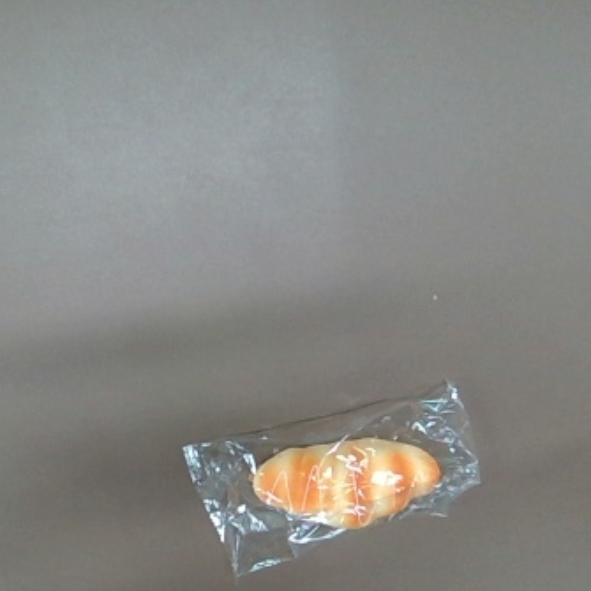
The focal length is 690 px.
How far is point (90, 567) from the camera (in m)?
0.514
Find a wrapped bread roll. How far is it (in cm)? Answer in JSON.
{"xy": [341, 478], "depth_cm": 47.0}
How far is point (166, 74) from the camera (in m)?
0.443
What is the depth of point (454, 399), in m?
0.495
